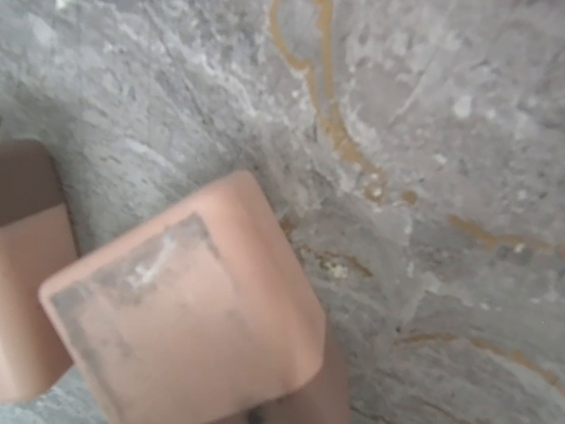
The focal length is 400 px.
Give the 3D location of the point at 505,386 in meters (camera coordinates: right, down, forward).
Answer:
(0.047, 0.035, 0.083)

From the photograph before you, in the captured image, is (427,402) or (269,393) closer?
(269,393)

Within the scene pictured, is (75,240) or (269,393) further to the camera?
(75,240)

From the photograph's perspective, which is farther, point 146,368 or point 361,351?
point 361,351

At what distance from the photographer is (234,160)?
0.269 feet

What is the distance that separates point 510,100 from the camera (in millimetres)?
73

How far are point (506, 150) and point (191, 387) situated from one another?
68 millimetres

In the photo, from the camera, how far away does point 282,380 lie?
6.1cm

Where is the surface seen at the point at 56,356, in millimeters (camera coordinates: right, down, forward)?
(-44, 26, 74)

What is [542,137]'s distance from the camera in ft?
0.242

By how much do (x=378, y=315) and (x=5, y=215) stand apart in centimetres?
7.4

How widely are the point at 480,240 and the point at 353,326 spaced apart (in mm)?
29

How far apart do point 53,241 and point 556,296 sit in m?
0.100

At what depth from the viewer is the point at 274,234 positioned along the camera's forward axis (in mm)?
72

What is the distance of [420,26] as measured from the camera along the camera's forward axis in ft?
0.241

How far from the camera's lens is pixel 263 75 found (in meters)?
0.078

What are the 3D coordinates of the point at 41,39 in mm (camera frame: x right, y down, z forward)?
(-48, -32, 83)

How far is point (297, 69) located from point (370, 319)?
0.160 feet

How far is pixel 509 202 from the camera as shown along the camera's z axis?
7.6 centimetres

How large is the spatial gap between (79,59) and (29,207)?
2.9cm

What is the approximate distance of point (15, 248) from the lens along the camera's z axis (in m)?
0.070
